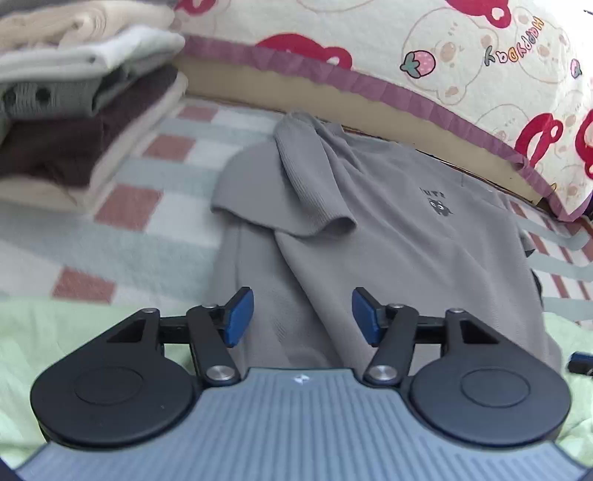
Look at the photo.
The surface at [222, 272] and the surface at [123, 366]: which is further from the camera? Tell me briefly. Looks like the surface at [222, 272].
Estimate the camera's range to the surface at [488, 235]. In cm, please. Tell me briefly. Depth: 43 centimetres.
Now determine: the surface at [529, 153] or the surface at [195, 58], which is farther from the camera? Tell me briefly. The surface at [529, 153] sits farther back.
From where this photo was taken, how far away is the surface at [518, 175]? In cm, please. Tell me briefly. That's 63 centimetres.
Tell me how far into the scene the surface at [106, 41] sits, measured from the camera. In cm, please. Tell me briefly. Its depth is about 15 centimetres.
